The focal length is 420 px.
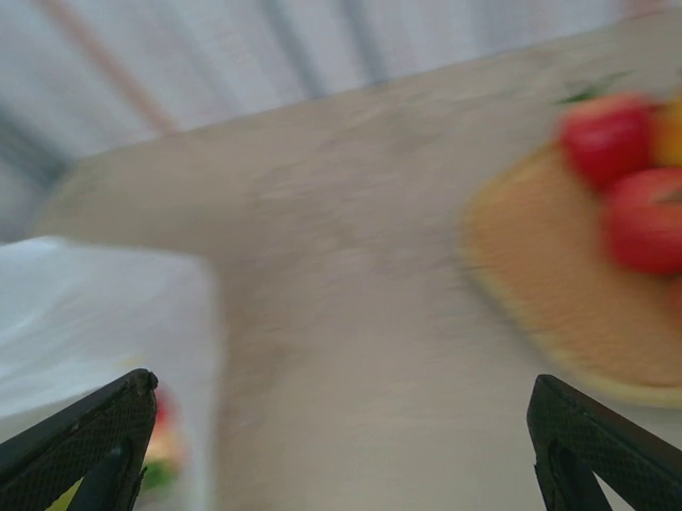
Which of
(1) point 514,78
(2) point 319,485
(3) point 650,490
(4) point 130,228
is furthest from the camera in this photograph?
(4) point 130,228

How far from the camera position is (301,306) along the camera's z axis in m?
0.378

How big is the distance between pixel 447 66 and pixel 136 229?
43.9cm

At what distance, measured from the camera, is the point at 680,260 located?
23.3cm

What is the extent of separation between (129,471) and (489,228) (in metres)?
0.291

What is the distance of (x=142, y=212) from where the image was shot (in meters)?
0.573

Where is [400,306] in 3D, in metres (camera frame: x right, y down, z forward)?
(0.050, 0.043, 0.338)

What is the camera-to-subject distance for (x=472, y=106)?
423 millimetres

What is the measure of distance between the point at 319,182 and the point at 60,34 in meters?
0.408

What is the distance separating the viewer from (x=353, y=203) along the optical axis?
0.419 meters

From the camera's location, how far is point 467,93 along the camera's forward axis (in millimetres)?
436

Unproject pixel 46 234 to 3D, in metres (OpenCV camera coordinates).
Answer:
(-0.461, -0.029, 0.656)

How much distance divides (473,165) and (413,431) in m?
0.235

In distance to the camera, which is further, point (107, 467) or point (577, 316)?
point (577, 316)

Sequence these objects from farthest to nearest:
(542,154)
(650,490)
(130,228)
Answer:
(130,228) > (542,154) > (650,490)

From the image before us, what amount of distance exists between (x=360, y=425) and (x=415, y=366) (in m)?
0.057

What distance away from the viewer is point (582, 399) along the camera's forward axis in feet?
0.264

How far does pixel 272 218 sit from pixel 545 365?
29.8 cm

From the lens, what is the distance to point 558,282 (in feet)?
0.927

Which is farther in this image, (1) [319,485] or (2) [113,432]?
(1) [319,485]

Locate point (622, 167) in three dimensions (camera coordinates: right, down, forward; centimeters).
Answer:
(19.2, -5.8, 28.1)

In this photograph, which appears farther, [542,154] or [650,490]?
[542,154]

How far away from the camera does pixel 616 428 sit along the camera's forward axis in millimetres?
70
